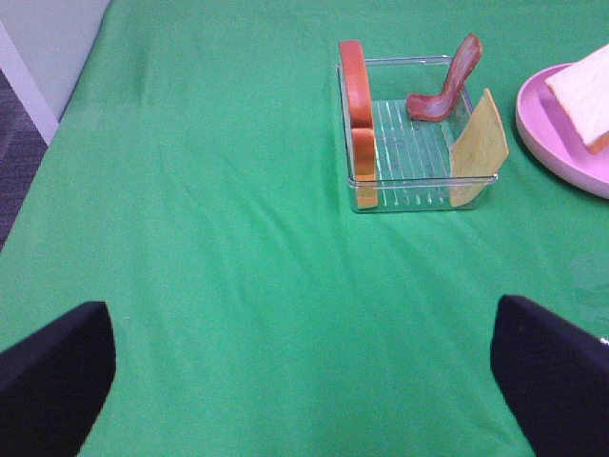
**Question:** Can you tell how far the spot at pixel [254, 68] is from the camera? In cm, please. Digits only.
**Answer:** 61.5

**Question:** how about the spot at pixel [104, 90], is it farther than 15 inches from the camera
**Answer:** yes

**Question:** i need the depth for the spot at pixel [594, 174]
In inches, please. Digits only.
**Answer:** 18.6

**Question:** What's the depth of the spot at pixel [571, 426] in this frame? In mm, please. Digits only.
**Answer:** 91

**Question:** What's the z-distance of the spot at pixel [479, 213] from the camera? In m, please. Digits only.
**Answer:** 0.452

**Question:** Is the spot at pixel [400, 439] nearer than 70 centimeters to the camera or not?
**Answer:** yes

